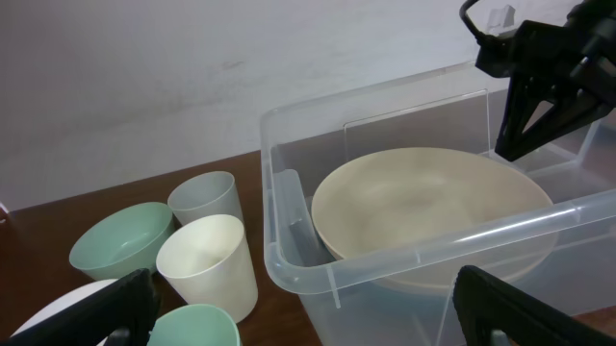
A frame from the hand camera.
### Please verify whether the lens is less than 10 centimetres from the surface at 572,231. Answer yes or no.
no

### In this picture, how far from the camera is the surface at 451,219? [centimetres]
32.5 centimetres

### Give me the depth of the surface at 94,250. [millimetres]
392 millimetres

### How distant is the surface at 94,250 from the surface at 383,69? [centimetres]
54.5 centimetres

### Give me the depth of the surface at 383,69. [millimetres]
592 millimetres

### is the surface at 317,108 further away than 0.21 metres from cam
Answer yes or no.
yes

